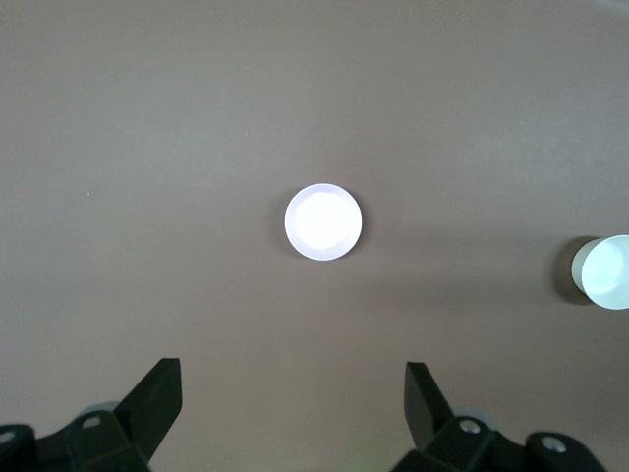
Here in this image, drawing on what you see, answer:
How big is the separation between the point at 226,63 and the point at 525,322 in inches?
25.80

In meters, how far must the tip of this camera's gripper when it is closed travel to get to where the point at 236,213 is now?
0.50

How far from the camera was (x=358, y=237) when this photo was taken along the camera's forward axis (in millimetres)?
633

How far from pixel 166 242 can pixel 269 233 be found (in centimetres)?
17.7

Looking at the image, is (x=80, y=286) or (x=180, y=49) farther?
(x=80, y=286)

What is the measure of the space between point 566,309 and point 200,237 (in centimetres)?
63.3

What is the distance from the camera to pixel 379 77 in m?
0.60

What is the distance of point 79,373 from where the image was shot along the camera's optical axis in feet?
2.23

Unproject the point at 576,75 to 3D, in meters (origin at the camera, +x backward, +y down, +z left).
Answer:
(-0.593, -0.259, -0.407)

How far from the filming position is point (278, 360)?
667mm

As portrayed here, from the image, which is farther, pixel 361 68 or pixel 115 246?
pixel 115 246

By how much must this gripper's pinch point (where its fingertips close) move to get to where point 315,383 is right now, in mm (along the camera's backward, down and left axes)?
(-506, 189, -7)

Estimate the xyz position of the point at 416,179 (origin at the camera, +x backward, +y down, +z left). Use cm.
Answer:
(-62.2, -9.9, -16.1)

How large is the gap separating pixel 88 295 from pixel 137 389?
2.093 feet

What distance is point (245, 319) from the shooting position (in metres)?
0.66

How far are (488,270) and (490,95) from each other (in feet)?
0.93

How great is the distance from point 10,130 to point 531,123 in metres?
0.85

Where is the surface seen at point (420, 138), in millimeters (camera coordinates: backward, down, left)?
(-613, -165, -165)

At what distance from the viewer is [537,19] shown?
1.915 feet

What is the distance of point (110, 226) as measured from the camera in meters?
0.65

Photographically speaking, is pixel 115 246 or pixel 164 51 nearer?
pixel 164 51

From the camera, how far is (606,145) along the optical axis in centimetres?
60.6

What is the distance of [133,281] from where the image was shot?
656 millimetres

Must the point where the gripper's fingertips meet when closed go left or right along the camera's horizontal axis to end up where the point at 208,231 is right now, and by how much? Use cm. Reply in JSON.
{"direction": "left", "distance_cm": 17.3}

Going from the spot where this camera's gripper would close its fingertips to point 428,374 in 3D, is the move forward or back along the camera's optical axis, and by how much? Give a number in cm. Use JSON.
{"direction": "back", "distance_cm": 2.7}
